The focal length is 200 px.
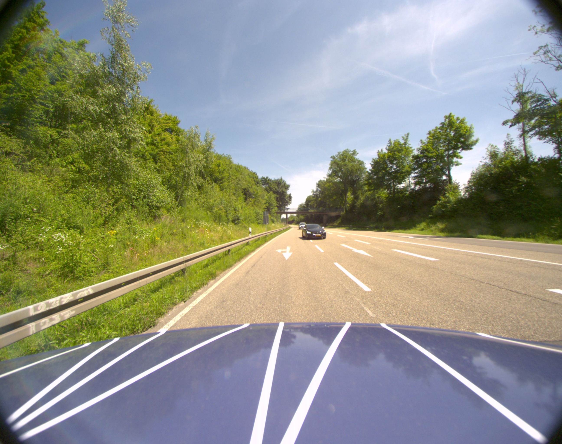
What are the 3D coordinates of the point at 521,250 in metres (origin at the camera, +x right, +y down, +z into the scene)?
(11.27, 1.23, 9.29)

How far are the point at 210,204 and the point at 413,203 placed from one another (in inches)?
1179

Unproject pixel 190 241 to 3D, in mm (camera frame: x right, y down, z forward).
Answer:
(-5678, 1094, 12276)

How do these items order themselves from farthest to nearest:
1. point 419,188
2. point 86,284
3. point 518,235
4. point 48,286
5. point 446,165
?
point 419,188, point 446,165, point 518,235, point 86,284, point 48,286

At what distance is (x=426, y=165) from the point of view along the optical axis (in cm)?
2569

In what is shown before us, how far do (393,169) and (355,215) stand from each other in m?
17.3

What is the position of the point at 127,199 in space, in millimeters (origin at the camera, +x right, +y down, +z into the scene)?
(-8688, -1359, 11060)

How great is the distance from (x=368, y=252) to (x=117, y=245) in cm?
1134

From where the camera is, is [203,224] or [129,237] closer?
[129,237]

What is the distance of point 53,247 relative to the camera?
17.6 ft

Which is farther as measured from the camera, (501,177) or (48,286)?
(501,177)

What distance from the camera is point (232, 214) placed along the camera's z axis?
82.3ft

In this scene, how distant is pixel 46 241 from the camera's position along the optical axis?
5597 mm

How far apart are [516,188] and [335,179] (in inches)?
1423

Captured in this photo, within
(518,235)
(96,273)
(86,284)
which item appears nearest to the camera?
(86,284)

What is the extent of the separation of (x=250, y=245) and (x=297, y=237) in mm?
9821

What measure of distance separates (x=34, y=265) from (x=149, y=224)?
24.2ft

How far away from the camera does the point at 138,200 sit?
41.2 feet

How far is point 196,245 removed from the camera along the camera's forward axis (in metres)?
12.1

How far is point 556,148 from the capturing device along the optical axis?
14.4 metres

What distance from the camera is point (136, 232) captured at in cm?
943

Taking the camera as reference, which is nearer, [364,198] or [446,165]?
[446,165]

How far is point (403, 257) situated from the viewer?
8495mm
